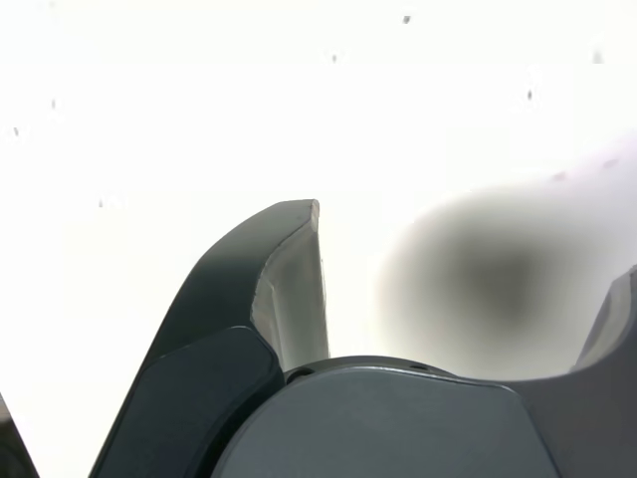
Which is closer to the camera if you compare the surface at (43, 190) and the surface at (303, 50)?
The surface at (303, 50).
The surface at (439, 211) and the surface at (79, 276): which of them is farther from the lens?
The surface at (79, 276).
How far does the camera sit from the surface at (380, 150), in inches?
11.7 inches.
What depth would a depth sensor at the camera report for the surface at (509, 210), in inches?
11.0 inches.
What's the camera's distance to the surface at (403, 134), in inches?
11.4 inches.
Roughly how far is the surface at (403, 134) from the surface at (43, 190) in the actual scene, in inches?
14.4 inches.
